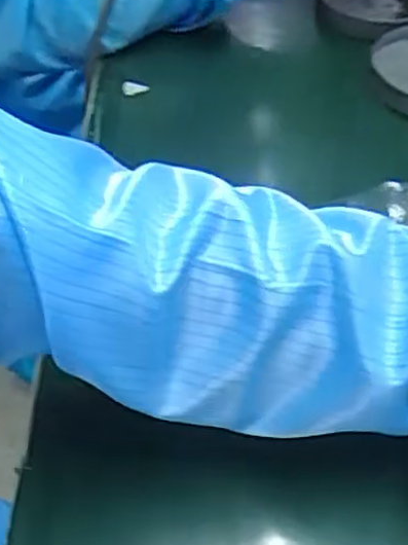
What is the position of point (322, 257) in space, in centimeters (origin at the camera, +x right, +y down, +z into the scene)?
(4.7, -0.6, 27.8)

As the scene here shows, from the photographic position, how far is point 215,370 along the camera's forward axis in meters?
0.288

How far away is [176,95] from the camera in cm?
67.1

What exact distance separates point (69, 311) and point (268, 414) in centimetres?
10.2

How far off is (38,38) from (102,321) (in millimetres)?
448

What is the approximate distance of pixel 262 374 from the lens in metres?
0.291

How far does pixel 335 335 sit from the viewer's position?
0.927 ft

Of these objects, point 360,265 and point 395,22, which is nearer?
point 360,265

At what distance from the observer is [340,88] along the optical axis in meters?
0.641

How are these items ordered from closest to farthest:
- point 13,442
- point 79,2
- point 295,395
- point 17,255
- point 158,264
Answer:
point 17,255, point 158,264, point 295,395, point 79,2, point 13,442

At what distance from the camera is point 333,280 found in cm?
27.8

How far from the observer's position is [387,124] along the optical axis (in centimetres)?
62.0

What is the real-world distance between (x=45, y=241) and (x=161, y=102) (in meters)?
0.453

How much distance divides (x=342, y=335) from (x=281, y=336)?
0.025 meters

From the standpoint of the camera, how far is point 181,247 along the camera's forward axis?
271 mm

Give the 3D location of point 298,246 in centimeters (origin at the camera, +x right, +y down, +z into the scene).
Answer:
(3.9, -1.0, 28.5)

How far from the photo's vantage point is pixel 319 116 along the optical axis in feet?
2.185

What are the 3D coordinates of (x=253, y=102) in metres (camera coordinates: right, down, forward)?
(0.048, -0.156, 0.681)

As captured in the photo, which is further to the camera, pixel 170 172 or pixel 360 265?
pixel 170 172

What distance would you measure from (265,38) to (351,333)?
48.3cm

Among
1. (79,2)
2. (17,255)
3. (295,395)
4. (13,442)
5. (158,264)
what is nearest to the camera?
(17,255)

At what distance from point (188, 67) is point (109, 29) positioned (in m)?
0.074

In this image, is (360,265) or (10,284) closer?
(10,284)
